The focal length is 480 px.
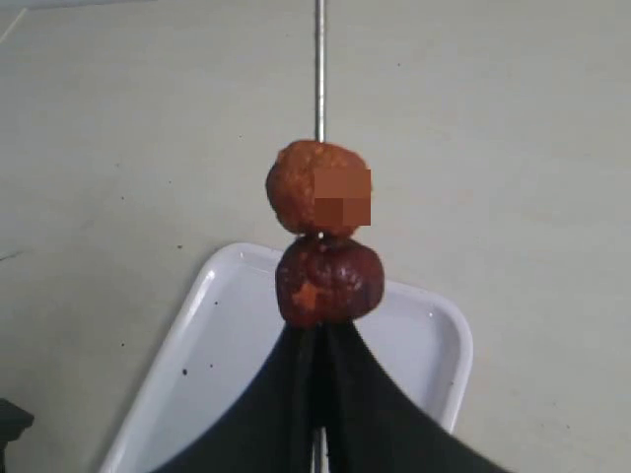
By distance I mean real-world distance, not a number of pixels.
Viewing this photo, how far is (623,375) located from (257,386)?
211 mm

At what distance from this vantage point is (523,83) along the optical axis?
32.1 centimetres

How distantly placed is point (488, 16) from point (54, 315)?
1.355ft

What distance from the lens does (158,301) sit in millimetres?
363

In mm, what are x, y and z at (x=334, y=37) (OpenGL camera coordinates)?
(18, 156, -422)

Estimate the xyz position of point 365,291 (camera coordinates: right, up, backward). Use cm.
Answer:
(1.2, -1.6, -10.9)

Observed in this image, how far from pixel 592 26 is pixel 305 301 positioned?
1.038ft

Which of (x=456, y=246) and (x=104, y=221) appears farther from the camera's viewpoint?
(x=104, y=221)

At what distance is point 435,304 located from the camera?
0.266 meters

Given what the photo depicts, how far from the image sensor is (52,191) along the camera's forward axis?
489 mm

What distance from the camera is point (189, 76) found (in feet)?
1.593

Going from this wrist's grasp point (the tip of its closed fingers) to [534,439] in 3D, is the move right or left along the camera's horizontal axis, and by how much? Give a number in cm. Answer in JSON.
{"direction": "right", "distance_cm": 10.1}

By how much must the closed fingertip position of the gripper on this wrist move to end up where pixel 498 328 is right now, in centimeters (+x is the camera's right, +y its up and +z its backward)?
(9.5, -2.4, -13.6)

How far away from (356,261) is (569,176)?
0.219 m

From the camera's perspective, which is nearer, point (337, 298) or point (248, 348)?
point (337, 298)

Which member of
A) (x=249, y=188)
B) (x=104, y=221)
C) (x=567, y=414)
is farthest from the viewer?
(x=104, y=221)

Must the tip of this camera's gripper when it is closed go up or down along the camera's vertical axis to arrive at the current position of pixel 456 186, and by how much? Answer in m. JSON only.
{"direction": "up", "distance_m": 0.054}

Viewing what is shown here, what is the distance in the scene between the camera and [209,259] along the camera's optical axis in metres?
0.347

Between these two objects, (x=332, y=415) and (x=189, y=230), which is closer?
(x=332, y=415)

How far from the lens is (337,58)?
16.05 inches

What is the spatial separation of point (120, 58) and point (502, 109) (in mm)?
434

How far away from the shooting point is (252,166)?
1.277 ft

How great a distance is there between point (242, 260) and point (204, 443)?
277 mm

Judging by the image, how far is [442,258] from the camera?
28.7 cm

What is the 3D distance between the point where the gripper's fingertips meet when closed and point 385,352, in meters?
0.162

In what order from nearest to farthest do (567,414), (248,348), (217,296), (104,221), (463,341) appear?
(567,414)
(463,341)
(248,348)
(217,296)
(104,221)

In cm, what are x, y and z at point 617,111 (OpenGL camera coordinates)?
(17.6, 6.2, -28.5)
